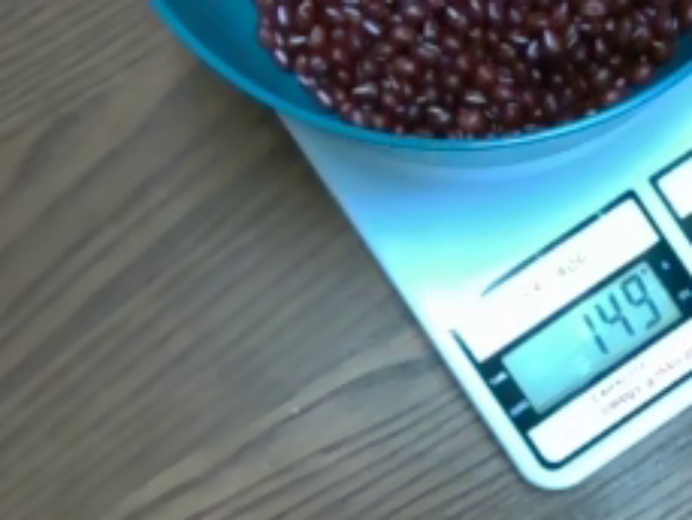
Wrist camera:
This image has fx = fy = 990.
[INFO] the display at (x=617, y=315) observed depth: 11.0 inches
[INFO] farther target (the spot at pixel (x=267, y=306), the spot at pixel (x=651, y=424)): the spot at pixel (x=267, y=306)
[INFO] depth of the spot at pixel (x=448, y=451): 11.7 inches
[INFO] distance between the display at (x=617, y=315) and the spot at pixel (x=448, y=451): 2.6 inches
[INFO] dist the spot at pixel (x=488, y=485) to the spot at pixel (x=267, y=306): 3.5 inches
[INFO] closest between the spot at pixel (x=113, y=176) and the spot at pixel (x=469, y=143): the spot at pixel (x=469, y=143)
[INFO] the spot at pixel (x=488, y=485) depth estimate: 11.5 inches
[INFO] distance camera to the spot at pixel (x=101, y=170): 13.3 inches
